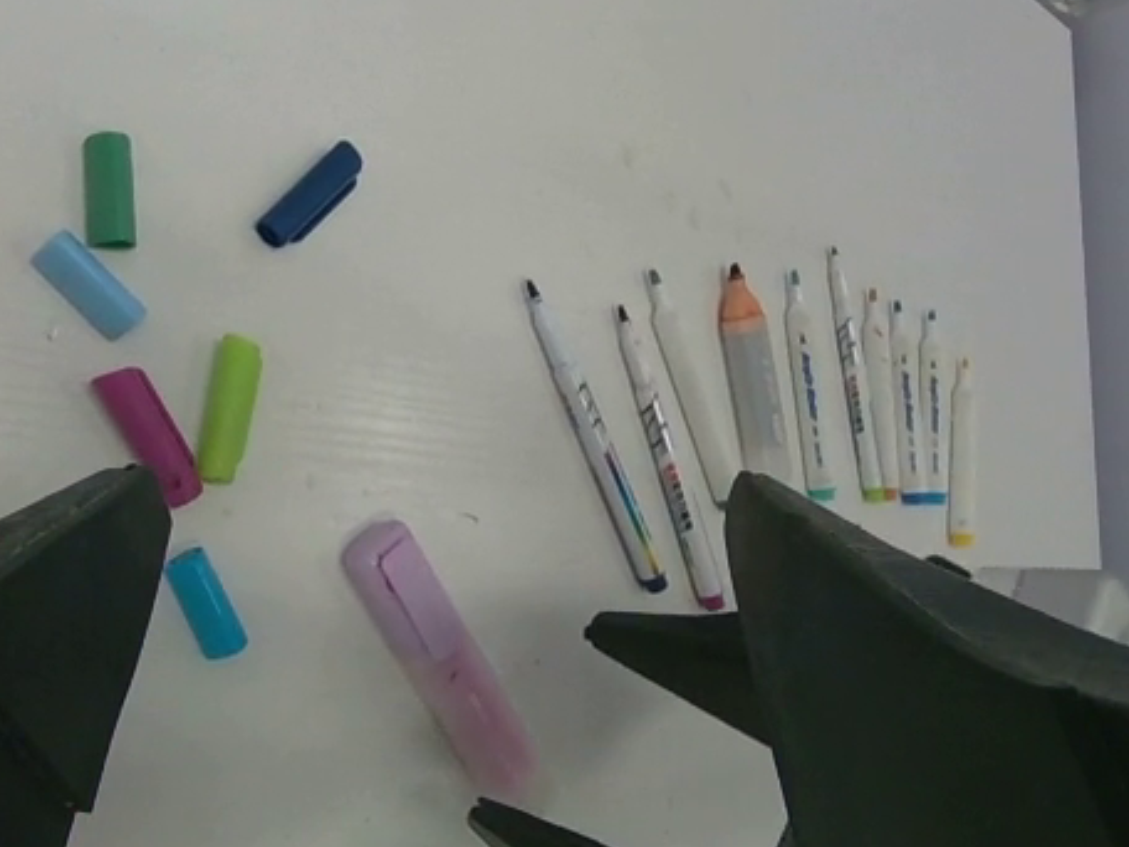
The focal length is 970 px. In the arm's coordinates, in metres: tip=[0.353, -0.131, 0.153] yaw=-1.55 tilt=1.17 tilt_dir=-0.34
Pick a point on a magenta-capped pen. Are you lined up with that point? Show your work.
Magenta-capped pen: pixel (392, 575)
Spot straight below the gripper: (118, 501)
Offset right in the image ~ 0.080 m
Offset up in the image ~ -0.022 m
Image right, in the arm's axes = (cos(yaw), sin(yaw)) = (cos(-1.55), sin(-1.55)) = (0.021, -1.000)
Image up, in the arm's axes = (-sin(yaw), cos(yaw)) = (1.000, 0.021)
Move = offset right * image right + offset up * image up = 0.080 * (0.021, -1.000) + (-0.022) * (1.000, 0.021) = (-0.020, -0.080) m
Target = tip + move = (0.353, -0.131) + (-0.020, -0.080) = (0.333, -0.211) m
Distance to move = sqrt((-0.020)**2 + (-0.080)**2) = 0.082 m
Lined up (within 0.02 m)? 0.082 >= 0.02, so no
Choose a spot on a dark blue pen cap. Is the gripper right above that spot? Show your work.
Dark blue pen cap: pixel (325, 184)
Spot straight below the gripper: (118, 501)
Offset right in the image ~ 0.054 m
Offset up in the image ~ 0.098 m
Image right, in the arm's axes = (cos(yaw), sin(yaw)) = (cos(-1.55), sin(-1.55)) = (0.021, -1.000)
Image up, in the arm's axes = (-sin(yaw), cos(yaw)) = (1.000, 0.021)
Move = offset right * image right + offset up * image up = 0.054 * (0.021, -1.000) + 0.098 * (1.000, 0.021) = (0.099, -0.052) m
Target = tip + move = (0.353, -0.131) + (0.099, -0.052) = (0.452, -0.183) m
Distance to move = sqrt(0.099**2 + (-0.052)**2) = 0.112 m
Lined up (within 0.02 m)? 0.112 >= 0.02, so no
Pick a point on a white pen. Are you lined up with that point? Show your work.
White pen: pixel (585, 414)
Spot straight below the gripper: (118, 501)
Offset right in the image ~ 0.171 m
Offset up in the image ~ 0.035 m
Image right, in the arm's axes = (cos(yaw), sin(yaw)) = (cos(-1.55), sin(-1.55)) = (0.021, -1.000)
Image up, in the arm's axes = (-sin(yaw), cos(yaw)) = (1.000, 0.021)
Move = offset right * image right + offset up * image up = 0.171 * (0.021, -1.000) + 0.035 * (1.000, 0.021) = (0.039, -0.170) m
Target = tip + move = (0.353, -0.131) + (0.039, -0.170) = (0.392, -0.301) m
Distance to move = sqrt(0.039**2 + (-0.170)**2) = 0.174 m
Lined up (within 0.02 m)? 0.174 >= 0.02, so no
